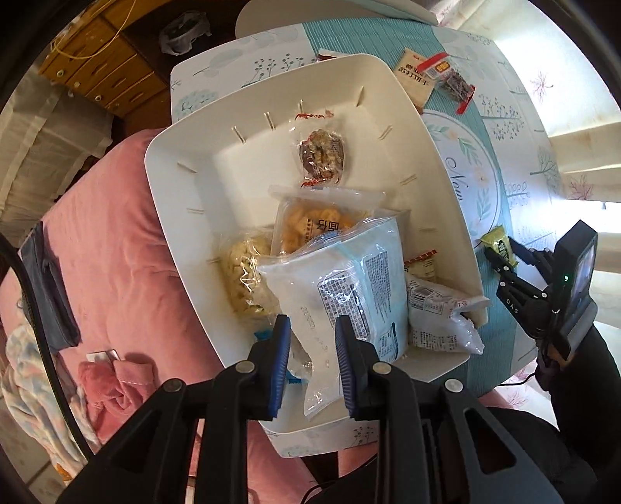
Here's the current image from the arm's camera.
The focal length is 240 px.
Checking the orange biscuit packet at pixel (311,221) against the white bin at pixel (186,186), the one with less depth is the orange biscuit packet.
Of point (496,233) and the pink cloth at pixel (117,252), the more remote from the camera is the pink cloth at pixel (117,252).
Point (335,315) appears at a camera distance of 0.16 m.
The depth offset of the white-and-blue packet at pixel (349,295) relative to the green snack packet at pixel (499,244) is -0.08 m.
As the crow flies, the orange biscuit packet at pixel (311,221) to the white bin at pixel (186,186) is 0.15 m.
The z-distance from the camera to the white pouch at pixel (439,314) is 0.19 m.
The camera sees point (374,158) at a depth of 0.25 m.
